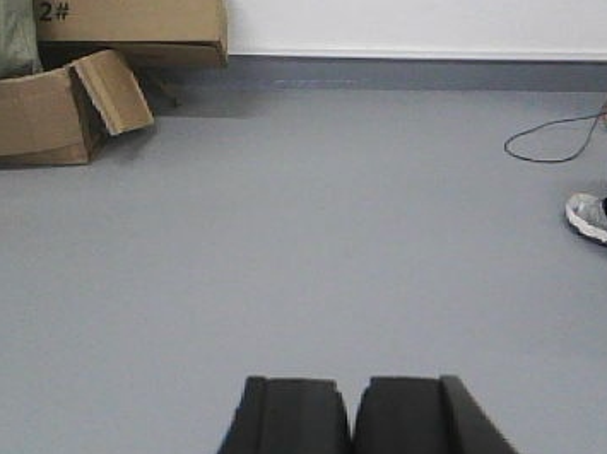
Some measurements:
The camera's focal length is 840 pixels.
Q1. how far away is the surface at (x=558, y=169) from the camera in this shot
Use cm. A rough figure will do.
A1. Roughly 222 cm.

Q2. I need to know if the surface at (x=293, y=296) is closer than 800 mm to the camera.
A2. No

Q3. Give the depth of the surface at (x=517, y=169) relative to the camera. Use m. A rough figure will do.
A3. That's 2.22 m.

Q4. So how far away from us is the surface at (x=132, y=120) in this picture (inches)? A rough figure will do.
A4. Looks like 90 in.

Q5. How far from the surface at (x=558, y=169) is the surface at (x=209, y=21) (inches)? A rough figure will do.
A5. Just about 40 in.

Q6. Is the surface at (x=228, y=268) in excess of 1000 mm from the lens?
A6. Yes

